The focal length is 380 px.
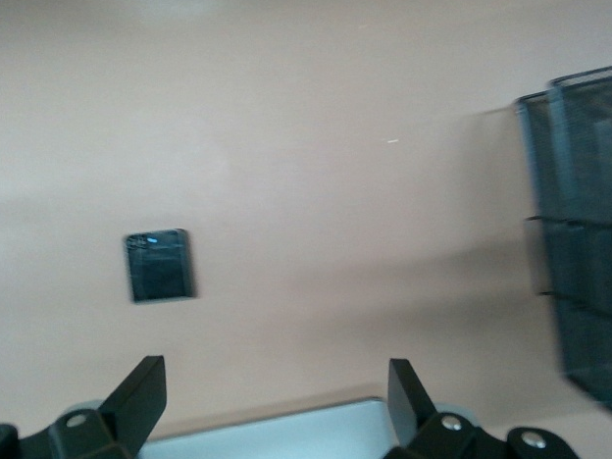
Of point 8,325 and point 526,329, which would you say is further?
point 8,325

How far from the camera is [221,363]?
457mm

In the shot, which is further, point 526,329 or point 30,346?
point 30,346

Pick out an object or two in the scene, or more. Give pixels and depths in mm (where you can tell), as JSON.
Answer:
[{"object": "small squarish black phone", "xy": [160, 265], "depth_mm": 452}, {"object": "black wire basket", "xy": [578, 237]}, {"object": "closed silver laptop", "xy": [283, 435], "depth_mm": 452}]

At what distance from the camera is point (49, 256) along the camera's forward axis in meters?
0.457

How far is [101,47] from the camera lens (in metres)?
0.438

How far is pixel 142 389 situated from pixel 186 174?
1.139ft

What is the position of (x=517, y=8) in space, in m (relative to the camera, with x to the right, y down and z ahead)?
(0.234, -0.245, 0.417)

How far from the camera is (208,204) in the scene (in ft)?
1.458

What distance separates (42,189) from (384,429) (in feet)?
1.634

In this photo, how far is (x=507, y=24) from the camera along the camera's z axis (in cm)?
41.8

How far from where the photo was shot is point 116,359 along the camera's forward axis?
46.2cm

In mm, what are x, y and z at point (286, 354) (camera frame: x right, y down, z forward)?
(-23, 149, 453)

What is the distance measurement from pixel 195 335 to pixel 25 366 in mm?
222

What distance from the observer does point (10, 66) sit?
1.457 ft

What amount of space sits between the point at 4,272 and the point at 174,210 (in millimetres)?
228

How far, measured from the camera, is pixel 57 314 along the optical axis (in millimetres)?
462
